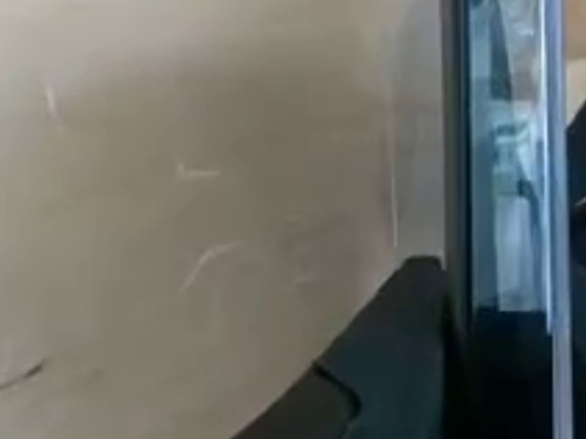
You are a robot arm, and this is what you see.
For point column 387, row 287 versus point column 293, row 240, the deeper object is point column 293, row 240.
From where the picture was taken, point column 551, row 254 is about 7.6 cm away.
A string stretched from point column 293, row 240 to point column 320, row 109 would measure 3.5 cm.
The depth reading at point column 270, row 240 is 20.7 cm.
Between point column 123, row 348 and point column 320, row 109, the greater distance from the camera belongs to point column 320, row 109.
